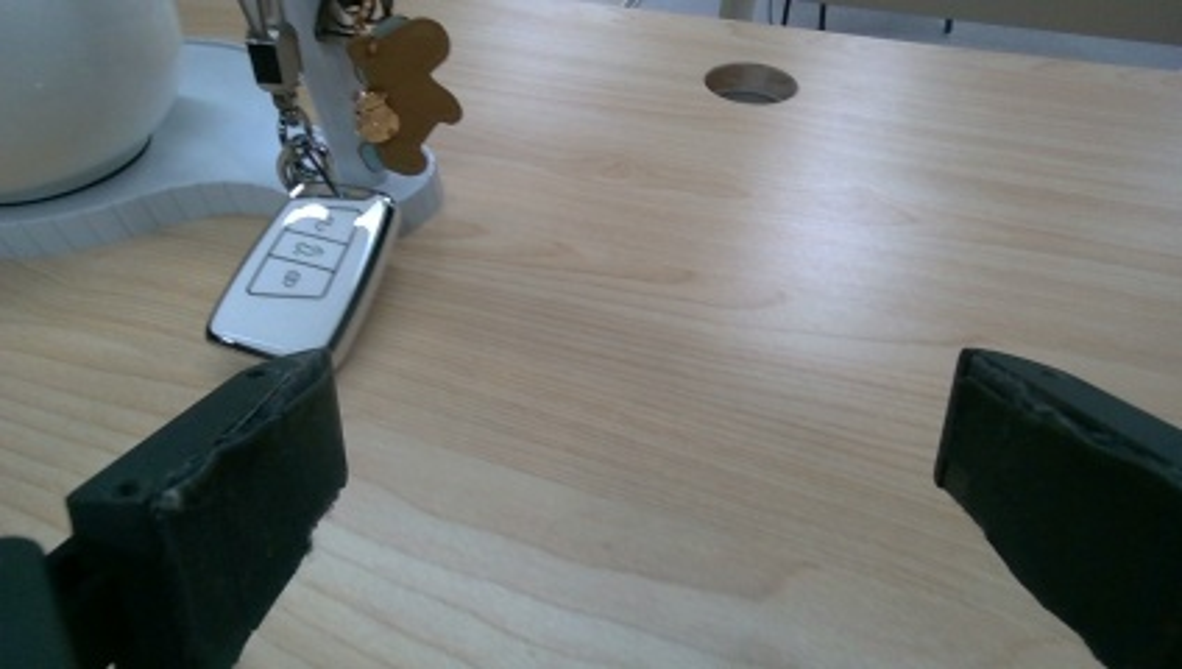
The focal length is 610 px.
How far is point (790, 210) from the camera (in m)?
0.245
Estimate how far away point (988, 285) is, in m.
0.214
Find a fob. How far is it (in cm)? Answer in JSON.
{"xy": [296, 299], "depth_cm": 18.2}
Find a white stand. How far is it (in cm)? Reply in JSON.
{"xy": [202, 174], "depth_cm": 24.2}
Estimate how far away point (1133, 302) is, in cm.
20.7
